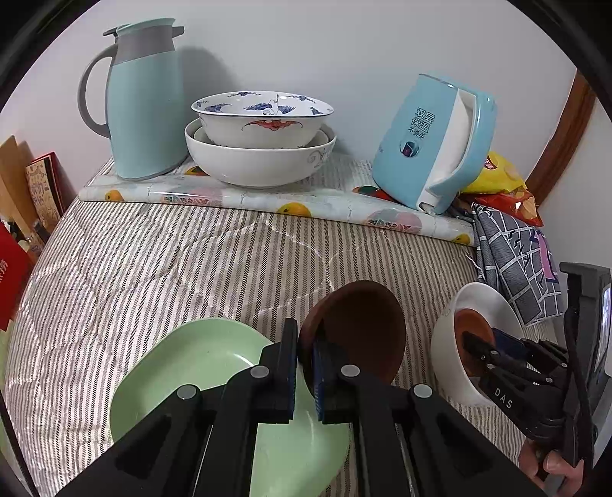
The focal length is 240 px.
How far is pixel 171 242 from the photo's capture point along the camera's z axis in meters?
0.225

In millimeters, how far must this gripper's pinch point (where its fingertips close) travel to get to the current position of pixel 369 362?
48

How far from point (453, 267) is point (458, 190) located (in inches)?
4.15

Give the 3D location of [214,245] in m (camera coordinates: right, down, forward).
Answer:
(-0.091, -0.021, 0.230)

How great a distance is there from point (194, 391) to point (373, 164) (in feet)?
1.212

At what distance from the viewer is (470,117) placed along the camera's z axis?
178 millimetres

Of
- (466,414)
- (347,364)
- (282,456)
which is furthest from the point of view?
(466,414)

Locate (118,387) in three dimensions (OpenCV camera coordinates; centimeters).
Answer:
(-12.3, 8.1, 10.5)

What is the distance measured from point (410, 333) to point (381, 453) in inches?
7.44

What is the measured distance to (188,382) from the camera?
14.2cm

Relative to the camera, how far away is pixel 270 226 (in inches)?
10.21

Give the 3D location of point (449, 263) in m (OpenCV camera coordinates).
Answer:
(0.201, -0.004, 0.277)

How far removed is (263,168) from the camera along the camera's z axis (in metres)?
0.222

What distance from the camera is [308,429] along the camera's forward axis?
0.133m

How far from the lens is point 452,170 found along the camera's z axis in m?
0.228

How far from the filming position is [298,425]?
135mm

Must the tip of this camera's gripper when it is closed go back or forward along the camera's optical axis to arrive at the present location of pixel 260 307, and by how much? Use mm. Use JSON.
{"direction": "forward", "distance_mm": 72}

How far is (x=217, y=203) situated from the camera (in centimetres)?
24.9

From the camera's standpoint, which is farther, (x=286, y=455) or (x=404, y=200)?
(x=404, y=200)

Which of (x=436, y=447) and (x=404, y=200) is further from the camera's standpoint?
(x=404, y=200)

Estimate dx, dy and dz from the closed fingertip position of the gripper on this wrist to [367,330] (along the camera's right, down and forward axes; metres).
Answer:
(0.039, 0.004, 0.003)

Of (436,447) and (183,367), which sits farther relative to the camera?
(183,367)

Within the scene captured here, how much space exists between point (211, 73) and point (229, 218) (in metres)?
0.267

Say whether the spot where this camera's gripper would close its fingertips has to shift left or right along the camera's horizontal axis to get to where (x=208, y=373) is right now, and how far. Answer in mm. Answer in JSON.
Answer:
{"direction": "left", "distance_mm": 67}

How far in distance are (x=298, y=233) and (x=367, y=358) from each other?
162mm

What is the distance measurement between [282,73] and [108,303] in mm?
393

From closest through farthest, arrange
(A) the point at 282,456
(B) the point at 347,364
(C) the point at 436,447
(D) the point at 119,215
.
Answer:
(C) the point at 436,447, (B) the point at 347,364, (A) the point at 282,456, (D) the point at 119,215
